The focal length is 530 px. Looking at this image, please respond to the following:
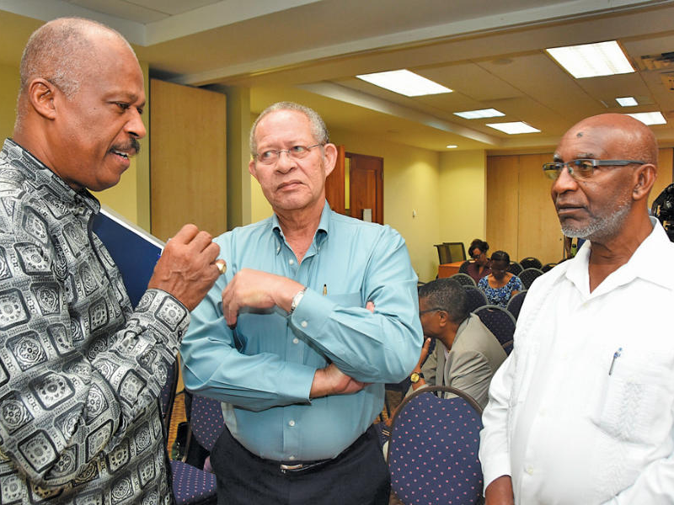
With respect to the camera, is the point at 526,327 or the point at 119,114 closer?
the point at 119,114

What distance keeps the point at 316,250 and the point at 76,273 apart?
72cm

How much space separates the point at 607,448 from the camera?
4.34 ft

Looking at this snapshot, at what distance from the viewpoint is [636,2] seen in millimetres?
3998

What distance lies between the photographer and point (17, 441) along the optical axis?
0.78 metres

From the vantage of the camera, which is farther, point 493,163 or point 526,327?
point 493,163

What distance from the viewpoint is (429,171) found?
46.1 feet

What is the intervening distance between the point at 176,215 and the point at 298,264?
5102 mm

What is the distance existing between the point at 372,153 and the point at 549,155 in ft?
17.5

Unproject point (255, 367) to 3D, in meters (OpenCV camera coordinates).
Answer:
(-0.21, 0.29, 1.34)

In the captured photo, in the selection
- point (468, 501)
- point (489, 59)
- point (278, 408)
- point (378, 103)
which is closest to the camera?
point (278, 408)

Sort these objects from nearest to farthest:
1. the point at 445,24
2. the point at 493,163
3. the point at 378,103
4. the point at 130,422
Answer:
the point at 130,422
the point at 445,24
the point at 378,103
the point at 493,163

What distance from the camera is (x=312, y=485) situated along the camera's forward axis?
1.41 metres

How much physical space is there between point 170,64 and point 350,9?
8.29ft

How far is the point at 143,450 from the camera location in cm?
107

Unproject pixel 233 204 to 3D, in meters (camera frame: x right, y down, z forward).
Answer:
(-1.37, -0.64, 7.02)

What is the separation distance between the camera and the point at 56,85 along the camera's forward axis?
3.11ft

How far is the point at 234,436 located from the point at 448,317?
201 centimetres

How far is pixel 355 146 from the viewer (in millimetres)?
10964

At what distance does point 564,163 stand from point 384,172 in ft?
34.6

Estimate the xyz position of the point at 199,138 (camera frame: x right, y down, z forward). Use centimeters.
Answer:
(-169, -140, 650)

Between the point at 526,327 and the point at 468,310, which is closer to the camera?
the point at 526,327

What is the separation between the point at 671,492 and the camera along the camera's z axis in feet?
3.93
